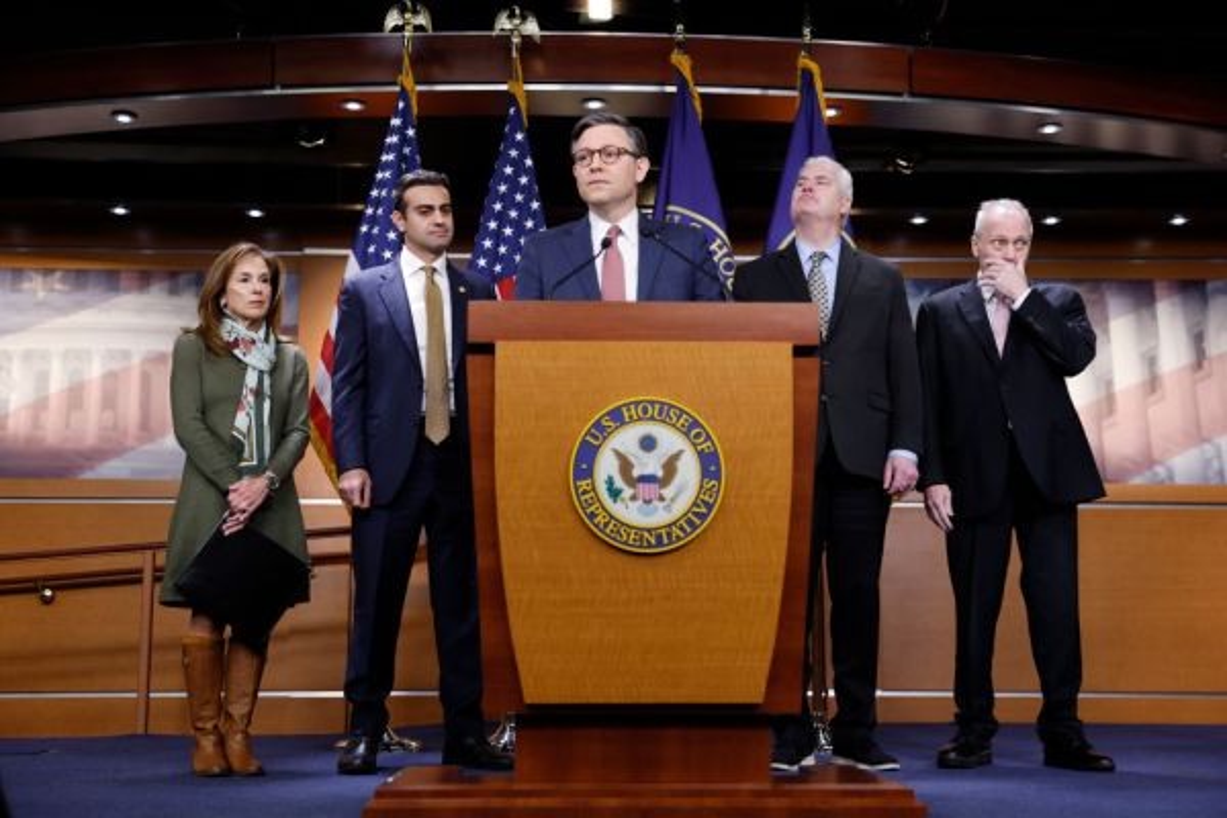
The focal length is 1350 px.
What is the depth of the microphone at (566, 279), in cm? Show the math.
Edges: (550, 293), (614, 238)
Actual size across the line of sight ≈ 19.0 cm
Size in pixels = √((614 - 550)² + (293 - 238)²) = 84 px
Depth = focal length · actual size / size in pixels = 1350 · 19.0 / 84 = 305.4 cm
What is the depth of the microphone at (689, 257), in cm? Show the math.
Edges: (638, 289), (728, 289)
Actual size across the line of sight ≈ 21.0 cm
Size in pixels = 728 - 638 = 90 px
Depth = focal length · actual size / size in pixels = 1350 · 21.0 / 90 = 315.0 cm
